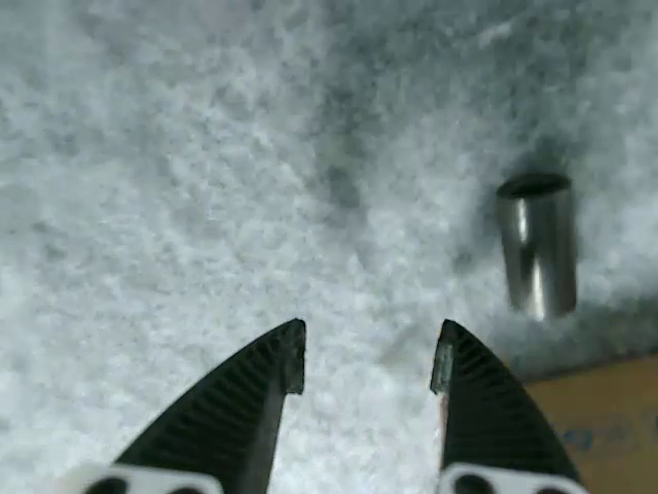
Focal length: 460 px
Along its longest axis, the steel sleeve measures 0.041 metres.
